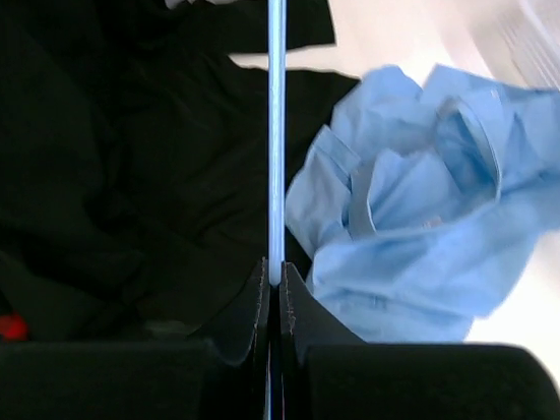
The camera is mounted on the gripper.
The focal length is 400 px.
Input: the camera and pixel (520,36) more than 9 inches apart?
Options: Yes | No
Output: Yes
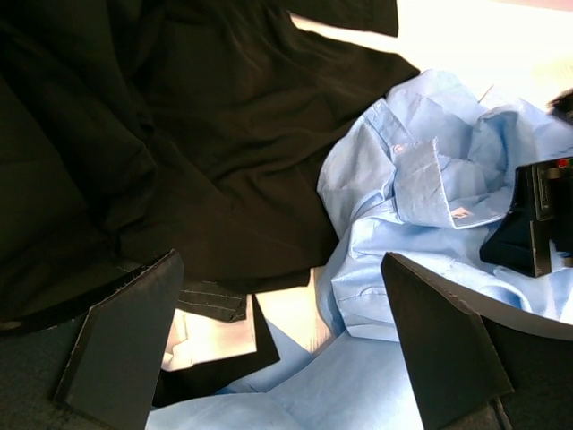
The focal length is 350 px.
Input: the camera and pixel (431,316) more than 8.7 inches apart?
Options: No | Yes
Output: No
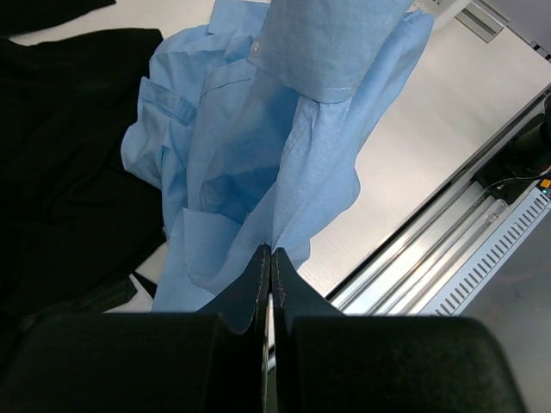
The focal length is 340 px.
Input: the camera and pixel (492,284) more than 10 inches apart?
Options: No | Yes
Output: Yes
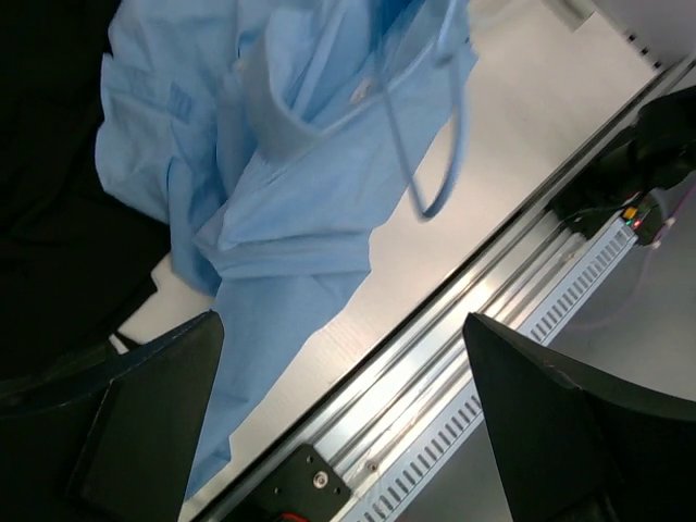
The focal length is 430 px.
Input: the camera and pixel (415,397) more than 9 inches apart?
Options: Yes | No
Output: Yes
